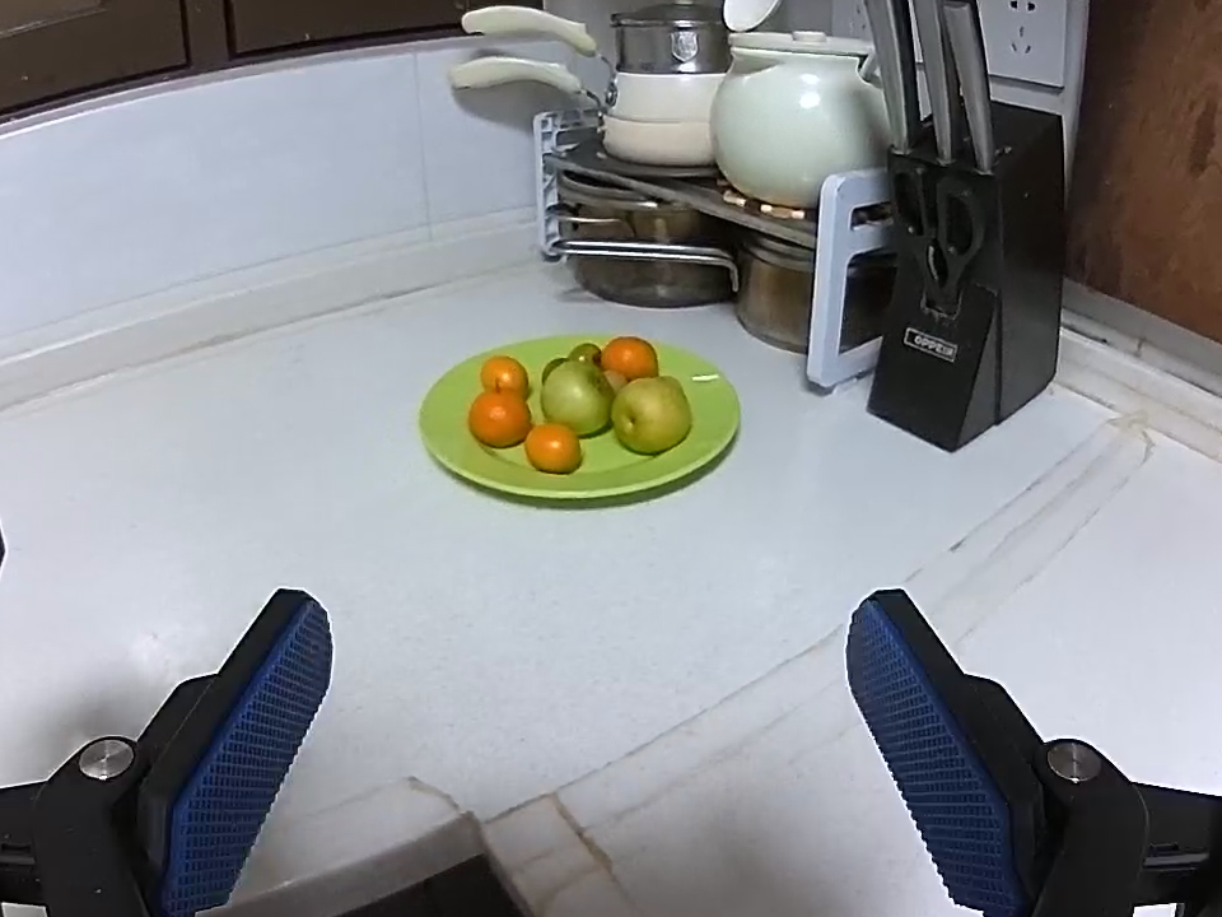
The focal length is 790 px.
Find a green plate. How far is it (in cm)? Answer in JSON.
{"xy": [610, 470], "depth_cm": 49.4}
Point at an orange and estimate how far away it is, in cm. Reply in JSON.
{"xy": [497, 418], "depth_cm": 51.1}
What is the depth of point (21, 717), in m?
0.298
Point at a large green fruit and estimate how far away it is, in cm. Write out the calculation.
Location: (652, 413)
Edge pixels: (612, 424), (689, 405)
Size in pixels = sqrt((689 - 612)^2 + (424 - 405)^2) = 79 px
Physical size: about 5.0 cm
Depth = focal length * physical size / size in pixels = 790 * 5.0 / 79 = 50.0 cm
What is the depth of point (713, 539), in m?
0.439
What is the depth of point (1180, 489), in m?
0.442
